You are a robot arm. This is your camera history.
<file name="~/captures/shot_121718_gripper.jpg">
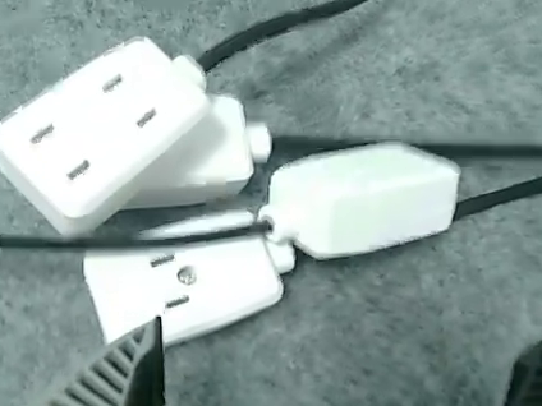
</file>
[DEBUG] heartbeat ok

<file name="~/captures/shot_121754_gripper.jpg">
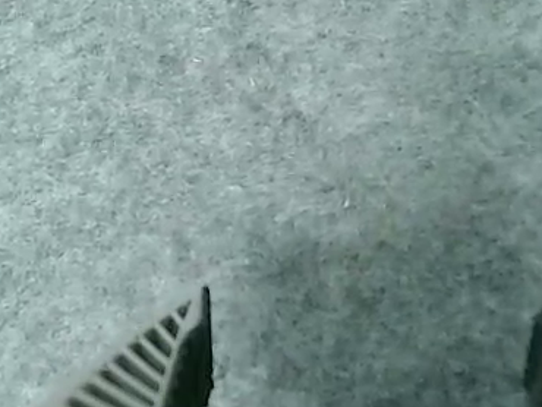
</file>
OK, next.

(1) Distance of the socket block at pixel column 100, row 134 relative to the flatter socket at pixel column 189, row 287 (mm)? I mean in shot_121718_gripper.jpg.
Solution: 44 mm.
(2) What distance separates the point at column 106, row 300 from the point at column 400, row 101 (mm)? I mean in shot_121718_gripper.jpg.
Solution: 110 mm.
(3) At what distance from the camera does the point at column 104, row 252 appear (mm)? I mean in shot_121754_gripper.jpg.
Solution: 160 mm.
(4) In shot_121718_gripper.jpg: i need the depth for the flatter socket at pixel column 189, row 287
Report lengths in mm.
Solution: 144 mm.
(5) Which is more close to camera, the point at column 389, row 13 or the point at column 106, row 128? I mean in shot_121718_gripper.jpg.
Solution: The point at column 106, row 128.
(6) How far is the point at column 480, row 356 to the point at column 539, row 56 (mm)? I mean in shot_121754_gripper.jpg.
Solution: 68 mm.
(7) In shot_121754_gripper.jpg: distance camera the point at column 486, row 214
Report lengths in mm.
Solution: 145 mm.
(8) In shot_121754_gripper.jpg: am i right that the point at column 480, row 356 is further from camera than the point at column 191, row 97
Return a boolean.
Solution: False
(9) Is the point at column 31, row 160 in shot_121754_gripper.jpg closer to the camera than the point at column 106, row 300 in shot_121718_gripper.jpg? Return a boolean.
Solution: False
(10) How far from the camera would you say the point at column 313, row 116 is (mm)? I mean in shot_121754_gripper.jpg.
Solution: 155 mm.
